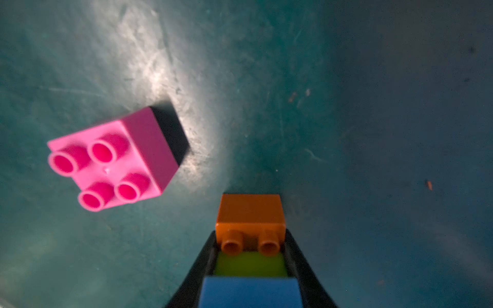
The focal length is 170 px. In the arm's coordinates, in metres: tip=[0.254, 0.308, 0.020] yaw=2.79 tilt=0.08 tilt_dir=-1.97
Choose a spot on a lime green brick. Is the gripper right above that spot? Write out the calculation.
Lime green brick: pixel (250, 263)
Where the gripper would land: (253, 232)
Error right in the picture ≈ -0.002 m
Error up in the picture ≈ 0.015 m (as if seen from straight overhead; perspective puts the point's pixel below the landing spot)
Picture right, in the arm's axes = (cos(yaw), sin(yaw)) = (cos(2.79), sin(2.79)) = (-0.939, 0.344)
Picture up, in the arm's axes = (-sin(yaw), cos(yaw)) = (-0.344, -0.939)
Move = error right × picture right + error up × picture up = -0.002 × (-0.939, 0.344) + 0.015 × (-0.344, -0.939) = (-0.003, -0.015) m
Target = tip + move = (0.254, 0.308) + (-0.003, -0.015) = (0.251, 0.293) m
Length of the move = √((-0.003)² + (-0.015)²) = 0.015 m
Lined up (within 0.02 m)? 0.015 < 0.02, so yes
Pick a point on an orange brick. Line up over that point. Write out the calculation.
Orange brick: pixel (249, 213)
Where the gripper would land: (253, 232)
Error right in the picture ≈ -0.003 m
Error up in the picture ≈ 0.028 m
Picture right, in the arm's axes = (cos(yaw), sin(yaw)) = (cos(2.79), sin(2.79)) = (-0.939, 0.344)
Picture up, in the arm's axes = (-sin(yaw), cos(yaw)) = (-0.344, -0.939)
Move = error right × picture right + error up × picture up = -0.003 × (-0.939, 0.344) + 0.028 × (-0.344, -0.939) = (-0.007, -0.027) m
Target = tip + move = (0.254, 0.308) + (-0.007, -0.027) = (0.247, 0.281) m
Length of the move = √((-0.007)² + (-0.027)²) = 0.028 m
Already lined up (within 0.02 m)? 0.028 ≥ 0.02, so no
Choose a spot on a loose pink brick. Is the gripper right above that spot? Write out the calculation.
Loose pink brick: pixel (115, 160)
Where the gripper would land: (253, 232)
Error right in the picture ≈ -0.050 m
Error up in the picture ≈ 0.057 m
Picture right, in the arm's axes = (cos(yaw), sin(yaw)) = (cos(2.79), sin(2.79)) = (-0.939, 0.344)
Picture up, in the arm's axes = (-sin(yaw), cos(yaw)) = (-0.344, -0.939)
Move = error right × picture right + error up × picture up = -0.050 × (-0.939, 0.344) + 0.057 × (-0.344, -0.939) = (0.027, -0.071) m
Target = tip + move = (0.254, 0.308) + (0.027, -0.071) = (0.281, 0.237) m
Length of the move = √(0.027² + (-0.071)²) = 0.076 m
Lined up (within 0.02 m)? 0.076 ≥ 0.02, so no
